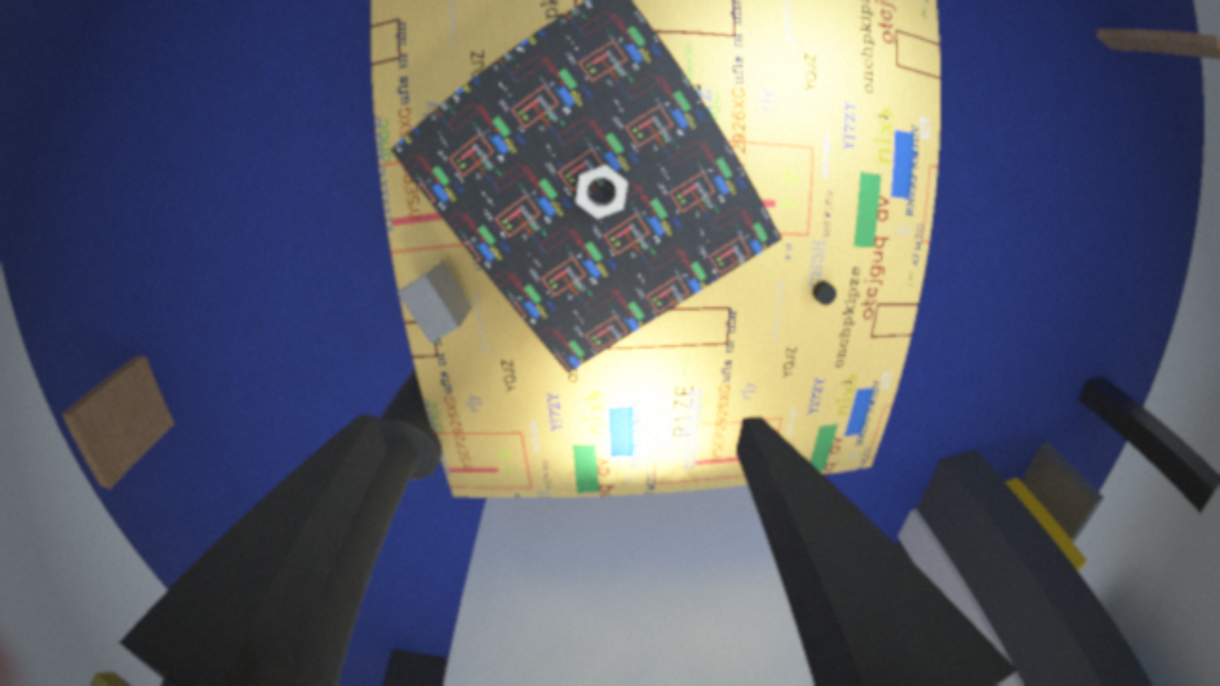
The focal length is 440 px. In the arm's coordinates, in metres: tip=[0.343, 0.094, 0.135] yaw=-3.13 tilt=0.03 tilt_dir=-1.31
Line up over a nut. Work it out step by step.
Nut: at (601, 208)
Where the gripper would land: (580, 246)
Error right in the picture ≈ 0.014 m
Error up in the picture ≈ 0.030 m
Picture right, in the arm's axes = (cos(yaw), sin(yaw)) = (cos(-3.13), sin(-3.13)) = (-1.000, -0.012)
Picture up, in the arm's axes = (-sin(yaw), cos(yaw)) = (0.012, -1.000)
Move = error right × picture right + error up × picture up = 0.014 × (-1.000, -0.012) + 0.030 × (0.012, -1.000) = (-0.014, -0.030) m
Target = tip + move = (0.343, 0.094) + (-0.014, -0.030) = (0.329, 0.064) m
Distance to move = √((-0.014)² + (-0.030)²) = 0.033 m
Lined up already (within 0.02 m)? 0.033 ≥ 0.02, so no
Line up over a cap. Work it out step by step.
Cap: at (824, 292)
Where the gripper would land: (580, 246)
Error right in the picture ≈ 0.237 m
Error up in the picture ≈ -0.051 m
Picture right, in the arm's axes = (cos(yaw), sin(yaw)) = (cos(-3.13), sin(-3.13)) = (-1.000, -0.012)
Picture up, in the arm's axes = (-sin(yaw), cos(yaw)) = (0.012, -1.000)
Move = error right × picture right + error up × picture up = 0.237 × (-1.000, -0.012) + (-0.051) × (0.012, -1.000) = (-0.238, 0.048) m
Target = tip + move = (0.343, 0.094) + (-0.238, 0.048) = (0.105, 0.142) m
Distance to move = √((-0.238)² + 0.048²) = 0.243 m
Lined up already (within 0.02 m)? 0.243 ≥ 0.02, so no
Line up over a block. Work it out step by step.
Block: at (435, 302)
Where the gripper would land: (580, 246)
Error right in the picture ≈ -0.126 m
Error up in the picture ≈ -0.052 m
Picture right, in the arm's axes = (cos(yaw), sin(yaw)) = (cos(-3.13), sin(-3.13)) = (-1.000, -0.012)
Picture up, in the arm's axes = (-sin(yaw), cos(yaw)) = (0.012, -1.000)
Move = error right × picture right + error up × picture up = -0.126 × (-1.000, -0.012) + (-0.052) × (0.012, -1.000) = (0.125, 0.054) m
Target = tip + move = (0.343, 0.094) + (0.125, 0.054) = (0.468, 0.148) m
Distance to move = √(0.125² + 0.054²) = 0.136 m
Lined up already (within 0.02 m)? 0.136 ≥ 0.02, so no
